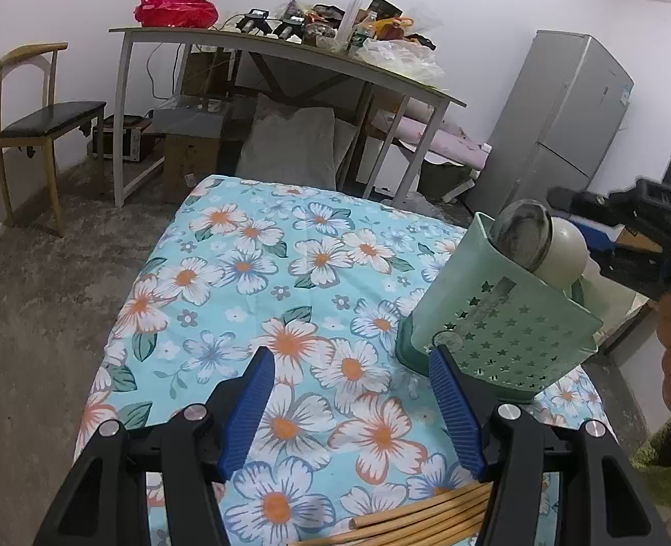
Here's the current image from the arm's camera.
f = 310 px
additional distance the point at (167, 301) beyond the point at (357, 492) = 0.08 meters
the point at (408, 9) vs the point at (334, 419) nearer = The point at (334, 419)
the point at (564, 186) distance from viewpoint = 1.68 meters
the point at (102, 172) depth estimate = 1.10 meters
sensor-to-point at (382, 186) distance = 1.83 meters
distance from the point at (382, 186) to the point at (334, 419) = 1.77 meters
